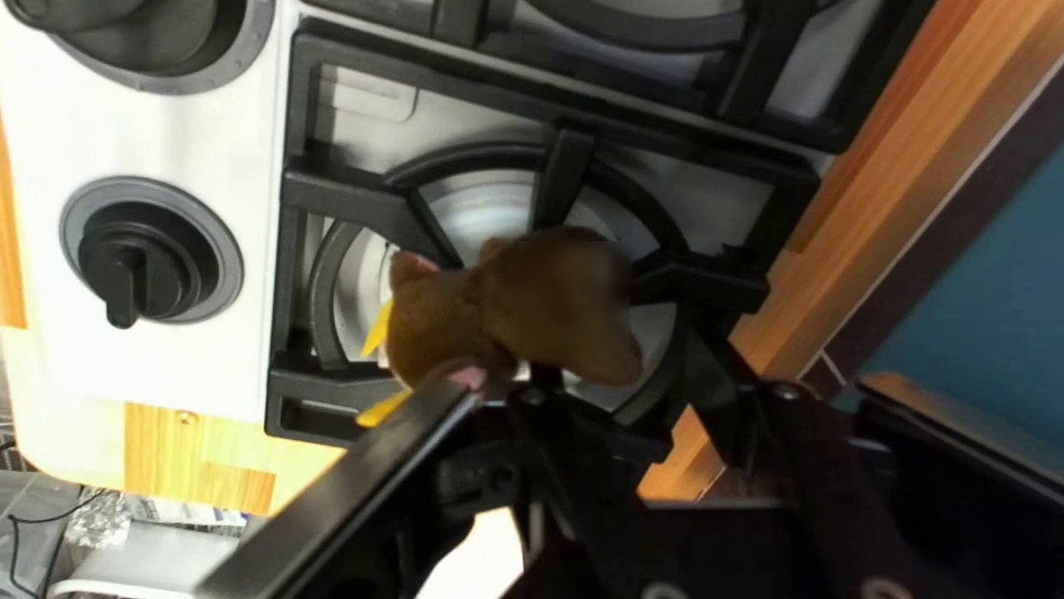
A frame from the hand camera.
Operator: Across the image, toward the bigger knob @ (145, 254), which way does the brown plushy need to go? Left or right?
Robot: Left.
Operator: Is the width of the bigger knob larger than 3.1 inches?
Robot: No.
